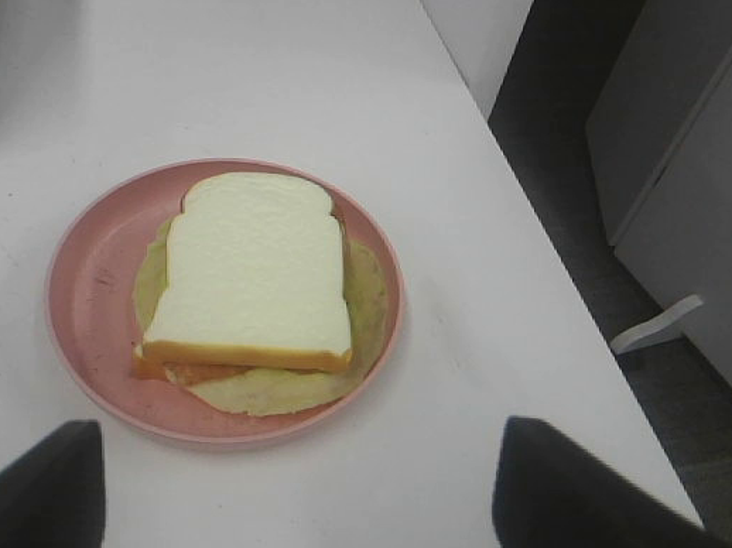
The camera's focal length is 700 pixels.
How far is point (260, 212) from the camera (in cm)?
41.5
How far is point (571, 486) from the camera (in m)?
0.09
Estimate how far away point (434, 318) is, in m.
0.45
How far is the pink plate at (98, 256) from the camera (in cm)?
39.6
